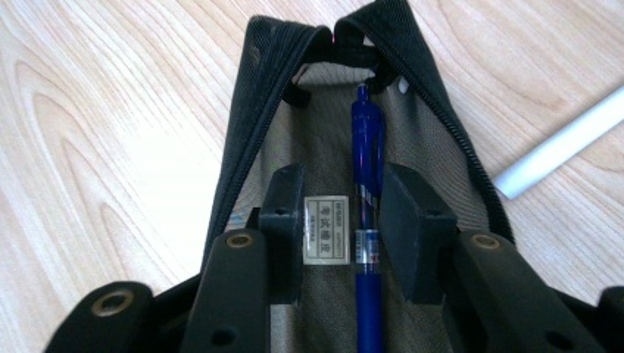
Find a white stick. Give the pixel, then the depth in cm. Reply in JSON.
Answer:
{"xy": [558, 147], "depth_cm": 14.9}

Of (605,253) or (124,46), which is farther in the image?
(124,46)

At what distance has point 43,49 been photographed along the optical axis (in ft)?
0.68

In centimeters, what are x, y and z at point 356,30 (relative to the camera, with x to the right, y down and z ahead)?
(1.8, -5.9, 12.9)

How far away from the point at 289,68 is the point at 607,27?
17.7cm

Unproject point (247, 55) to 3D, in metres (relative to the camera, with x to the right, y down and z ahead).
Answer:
(-0.023, -0.044, 0.117)

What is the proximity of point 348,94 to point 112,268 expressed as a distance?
16.0 centimetres

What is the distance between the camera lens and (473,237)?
70 mm

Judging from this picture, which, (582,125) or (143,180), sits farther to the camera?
(143,180)

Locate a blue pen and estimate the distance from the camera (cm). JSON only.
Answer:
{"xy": [367, 147], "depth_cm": 15.4}

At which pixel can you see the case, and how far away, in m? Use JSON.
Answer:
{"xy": [250, 111], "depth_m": 0.105}

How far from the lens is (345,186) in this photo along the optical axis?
0.547ft

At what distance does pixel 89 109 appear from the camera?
193 millimetres

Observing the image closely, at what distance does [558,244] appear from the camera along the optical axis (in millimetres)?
150

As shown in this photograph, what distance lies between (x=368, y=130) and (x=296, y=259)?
94 mm

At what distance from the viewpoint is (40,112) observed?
0.645ft

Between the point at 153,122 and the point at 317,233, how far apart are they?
11.5 centimetres

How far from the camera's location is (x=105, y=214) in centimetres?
17.9

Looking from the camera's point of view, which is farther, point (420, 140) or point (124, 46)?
point (124, 46)

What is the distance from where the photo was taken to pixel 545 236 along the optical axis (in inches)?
5.95
